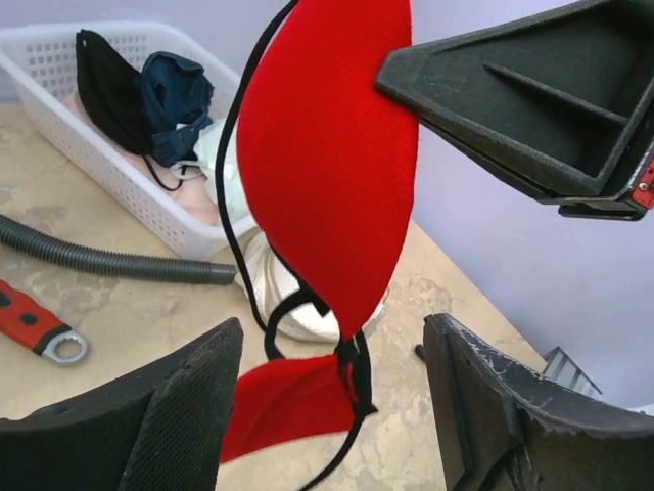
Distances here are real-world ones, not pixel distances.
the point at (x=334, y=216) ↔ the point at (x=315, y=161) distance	0.022 m
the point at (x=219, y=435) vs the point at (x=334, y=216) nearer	the point at (x=219, y=435)
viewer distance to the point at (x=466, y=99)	0.143 m
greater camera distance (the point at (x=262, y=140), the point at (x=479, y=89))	the point at (x=262, y=140)
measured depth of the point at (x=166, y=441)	0.091 m
